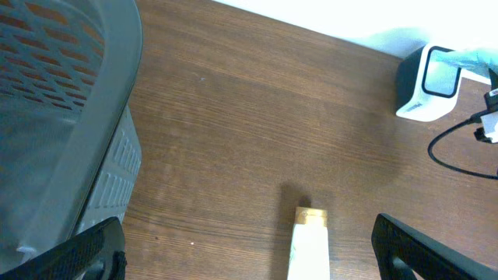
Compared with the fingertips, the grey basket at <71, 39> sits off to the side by 14.7 centimeters left.
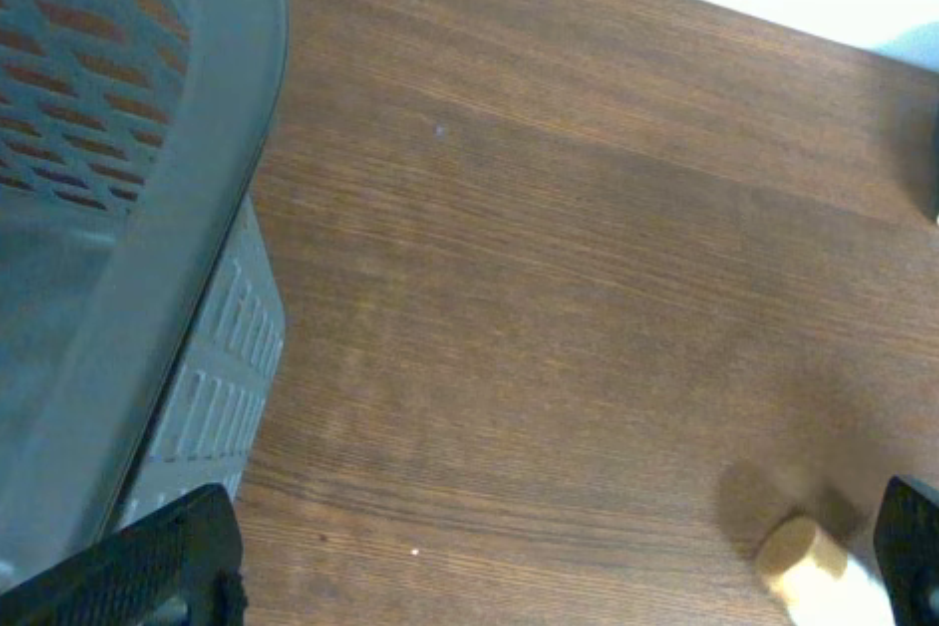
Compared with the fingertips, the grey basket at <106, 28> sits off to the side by 15.3 centimeters left.
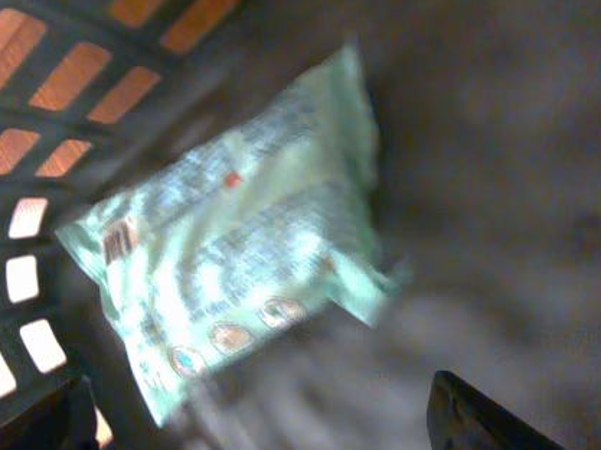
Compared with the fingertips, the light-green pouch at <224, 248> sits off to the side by 1.1 centimeters left.
